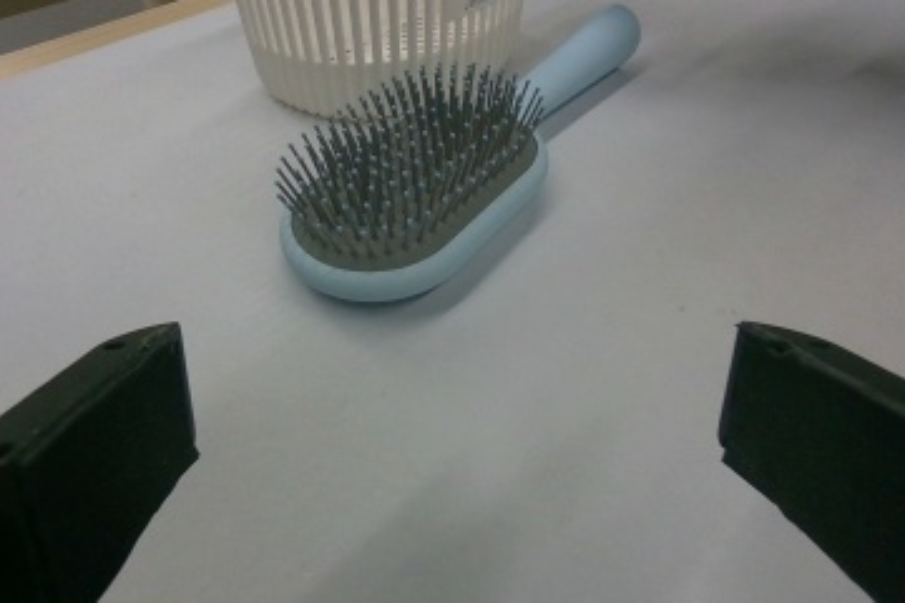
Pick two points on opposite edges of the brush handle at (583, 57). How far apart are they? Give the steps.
Real size: about 2.6 cm
Edges: (569, 38), (599, 78)
Size in pixels = sqrt((599 - 569)^2 + (78 - 38)^2) = 50 px
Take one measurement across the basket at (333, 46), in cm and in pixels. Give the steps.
Real size: about 12.6 cm
Edges: (252, 57), (506, 57)
Size in pixels = 506 - 252 = 254 px
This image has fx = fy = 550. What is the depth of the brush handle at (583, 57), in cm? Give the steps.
Distance = focal length * real size / size in pixels = 550 * 2.6 / 50 = 28.6 cm
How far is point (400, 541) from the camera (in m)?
0.142
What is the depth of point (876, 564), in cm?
6.2
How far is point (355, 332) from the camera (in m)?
0.188
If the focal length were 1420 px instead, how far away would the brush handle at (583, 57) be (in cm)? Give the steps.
Distance = focal length * real size / size in pixels = 1420 * 2.6 / 50 = 73.8 cm
